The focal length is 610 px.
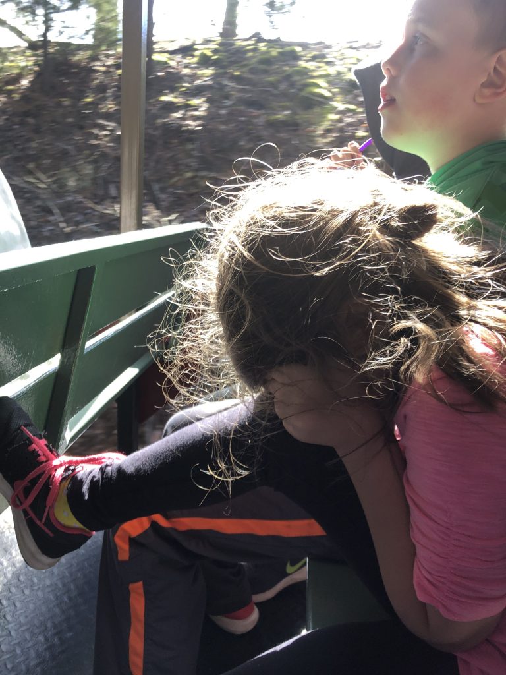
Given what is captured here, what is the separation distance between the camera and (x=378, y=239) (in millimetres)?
767

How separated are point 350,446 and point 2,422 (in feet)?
1.96

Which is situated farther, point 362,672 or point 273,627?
point 273,627

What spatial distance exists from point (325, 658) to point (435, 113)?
1.02 m

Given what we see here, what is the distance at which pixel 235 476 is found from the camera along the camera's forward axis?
3.34ft

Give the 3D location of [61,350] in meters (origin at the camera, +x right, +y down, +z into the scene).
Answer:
(-0.38, 0.03, 1.21)

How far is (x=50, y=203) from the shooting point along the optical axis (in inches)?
149

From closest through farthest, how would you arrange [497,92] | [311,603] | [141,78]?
[311,603], [497,92], [141,78]

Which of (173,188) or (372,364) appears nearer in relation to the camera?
(372,364)

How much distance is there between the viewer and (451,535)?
71 cm

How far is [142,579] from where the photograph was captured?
1135mm

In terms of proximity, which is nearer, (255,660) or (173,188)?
(255,660)

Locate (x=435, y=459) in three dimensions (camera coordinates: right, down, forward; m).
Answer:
(0.22, 0.14, 0.71)

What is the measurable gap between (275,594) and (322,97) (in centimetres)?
341

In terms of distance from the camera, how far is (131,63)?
7.20ft

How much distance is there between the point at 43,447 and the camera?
1119 mm

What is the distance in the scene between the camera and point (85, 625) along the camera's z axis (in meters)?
1.43

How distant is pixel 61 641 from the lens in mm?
1386

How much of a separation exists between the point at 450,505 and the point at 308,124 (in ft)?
12.0

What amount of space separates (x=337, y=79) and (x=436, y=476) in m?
3.97

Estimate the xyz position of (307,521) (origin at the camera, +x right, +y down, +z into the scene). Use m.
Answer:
(0.10, 0.34, 1.12)

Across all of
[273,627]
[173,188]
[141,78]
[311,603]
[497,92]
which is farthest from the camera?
[173,188]

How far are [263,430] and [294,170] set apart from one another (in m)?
0.43
